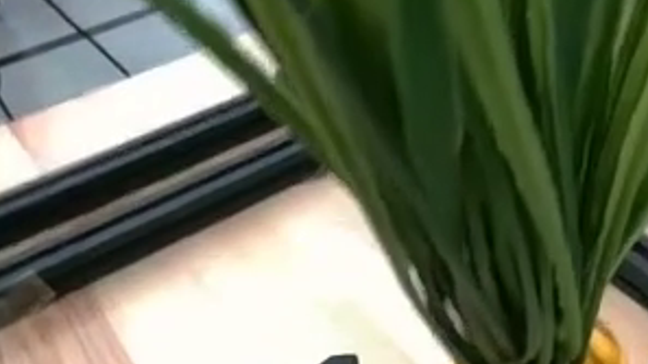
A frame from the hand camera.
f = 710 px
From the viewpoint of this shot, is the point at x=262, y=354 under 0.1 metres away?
No.
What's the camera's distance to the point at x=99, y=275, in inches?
Approximately 13.8 inches.
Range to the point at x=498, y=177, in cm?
Approximately 8.1 centimetres.
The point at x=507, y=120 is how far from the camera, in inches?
Approximately 3.0 inches.
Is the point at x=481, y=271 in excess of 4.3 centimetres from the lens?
Yes.
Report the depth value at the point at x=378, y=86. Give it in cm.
Approximately 7.9 centimetres.
